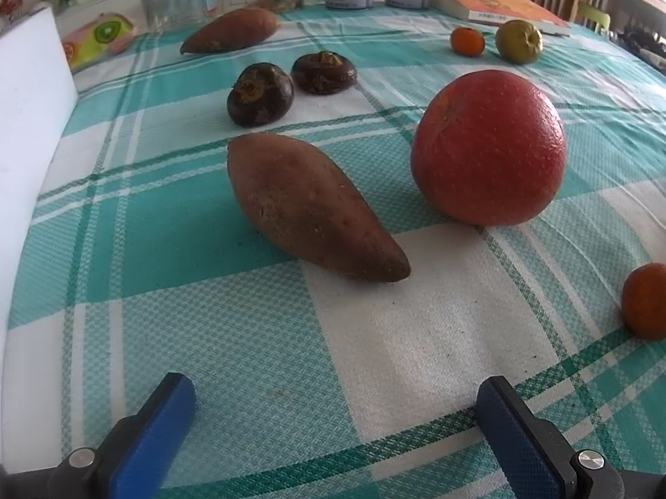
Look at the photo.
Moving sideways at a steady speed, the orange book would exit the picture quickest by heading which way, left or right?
right

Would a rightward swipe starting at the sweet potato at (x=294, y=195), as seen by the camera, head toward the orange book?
yes

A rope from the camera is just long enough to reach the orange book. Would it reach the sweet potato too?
yes

